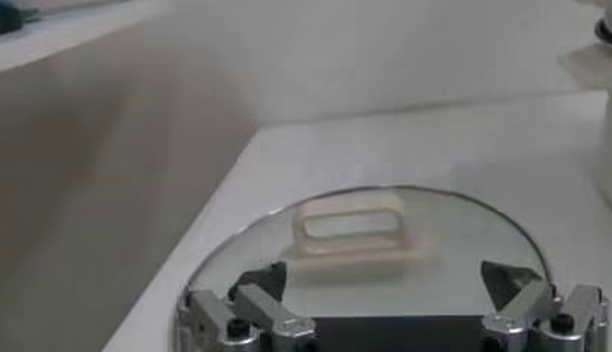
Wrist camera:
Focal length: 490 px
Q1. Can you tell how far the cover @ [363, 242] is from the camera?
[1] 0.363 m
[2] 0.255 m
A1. [1] 0.363 m

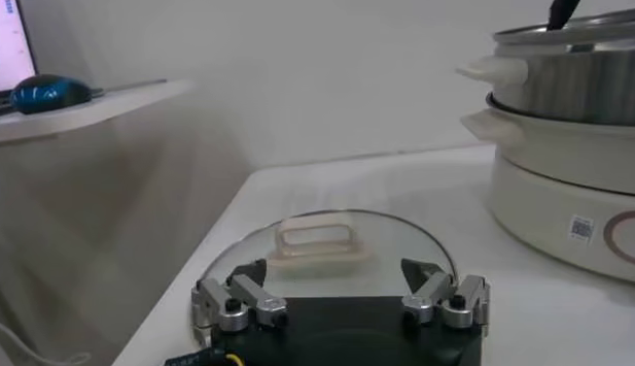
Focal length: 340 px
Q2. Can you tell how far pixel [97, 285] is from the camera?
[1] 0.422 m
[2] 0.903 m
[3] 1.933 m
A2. [2] 0.903 m

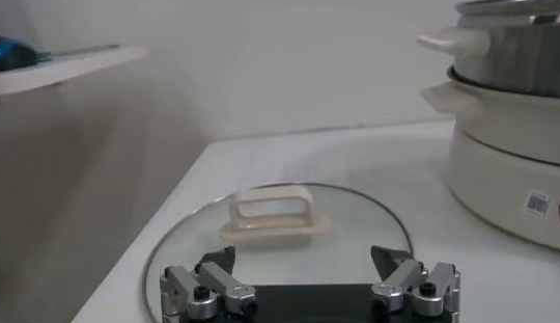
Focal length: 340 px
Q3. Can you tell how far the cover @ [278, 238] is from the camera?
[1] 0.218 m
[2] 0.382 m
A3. [2] 0.382 m

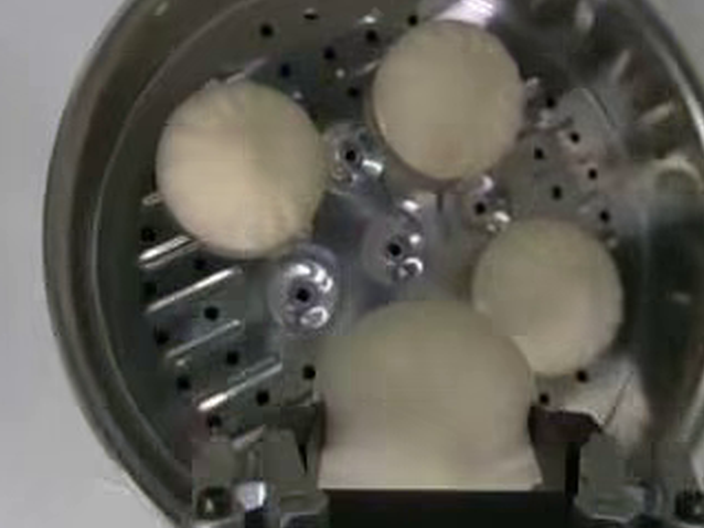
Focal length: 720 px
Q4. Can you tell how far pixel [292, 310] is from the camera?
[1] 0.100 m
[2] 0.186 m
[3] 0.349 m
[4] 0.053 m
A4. [3] 0.349 m

